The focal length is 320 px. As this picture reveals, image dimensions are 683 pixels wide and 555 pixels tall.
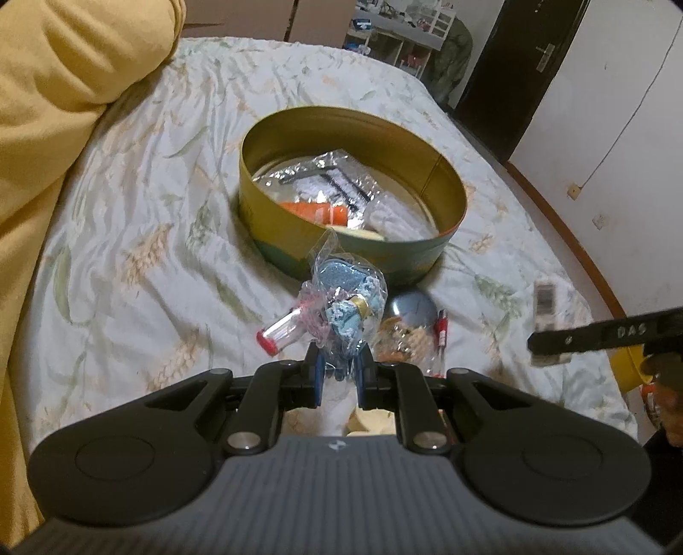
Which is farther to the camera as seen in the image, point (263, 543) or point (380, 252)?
point (380, 252)

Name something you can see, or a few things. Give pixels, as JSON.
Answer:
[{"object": "crinkly bag", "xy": [346, 299]}]

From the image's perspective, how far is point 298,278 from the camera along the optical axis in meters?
0.309

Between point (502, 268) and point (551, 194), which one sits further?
point (551, 194)

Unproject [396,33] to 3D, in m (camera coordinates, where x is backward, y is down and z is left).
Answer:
(-1.880, -1.831, -0.436)

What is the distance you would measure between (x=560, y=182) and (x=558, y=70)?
857 millimetres

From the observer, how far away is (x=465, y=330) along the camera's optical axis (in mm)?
317

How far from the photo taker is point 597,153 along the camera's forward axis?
4.610ft

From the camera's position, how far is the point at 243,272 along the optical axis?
0.967 ft

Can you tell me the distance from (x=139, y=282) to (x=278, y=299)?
0.131 metres

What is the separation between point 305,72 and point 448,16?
87.95 inches

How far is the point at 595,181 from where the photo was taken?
1.463 meters

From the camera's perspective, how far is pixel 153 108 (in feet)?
1.385

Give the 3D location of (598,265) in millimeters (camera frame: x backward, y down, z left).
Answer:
(-1505, -60, -1620)

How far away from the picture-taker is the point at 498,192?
526 millimetres

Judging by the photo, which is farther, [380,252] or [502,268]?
[502,268]

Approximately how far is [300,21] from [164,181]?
195.5 centimetres

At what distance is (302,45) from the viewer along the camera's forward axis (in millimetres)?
784
